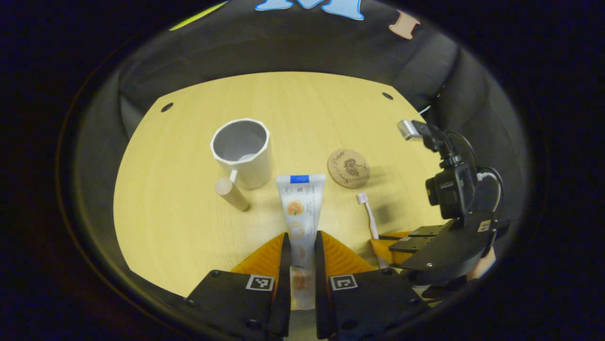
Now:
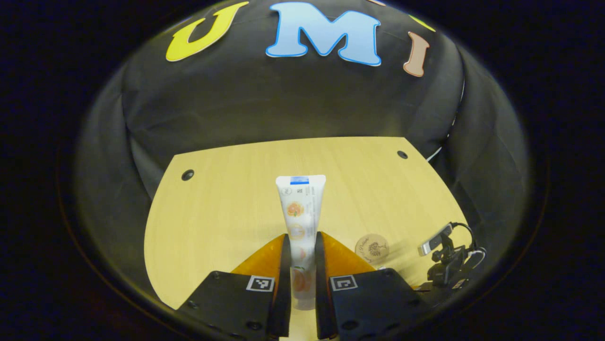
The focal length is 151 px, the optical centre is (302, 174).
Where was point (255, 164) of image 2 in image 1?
[234, 92]
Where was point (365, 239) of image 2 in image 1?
[340, 153]
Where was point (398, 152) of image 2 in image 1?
[383, 93]
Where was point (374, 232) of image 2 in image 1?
[351, 148]
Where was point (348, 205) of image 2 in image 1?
[323, 123]
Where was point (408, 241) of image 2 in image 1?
[392, 168]
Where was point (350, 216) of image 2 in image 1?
[323, 132]
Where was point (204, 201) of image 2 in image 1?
[180, 127]
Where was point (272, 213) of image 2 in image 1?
hidden
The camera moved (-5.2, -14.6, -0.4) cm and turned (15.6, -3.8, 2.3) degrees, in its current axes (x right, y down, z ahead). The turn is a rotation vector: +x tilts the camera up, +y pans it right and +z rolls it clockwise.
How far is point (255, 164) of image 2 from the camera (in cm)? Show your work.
Match in image 1: (234, 92)
Lens distortion: too large to triangulate
Estimated depth ~ 50.2 cm
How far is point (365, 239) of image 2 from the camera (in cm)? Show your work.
Match in image 1: (340, 153)
Lens distortion: too large to triangulate
Estimated depth ~ 32.2 cm
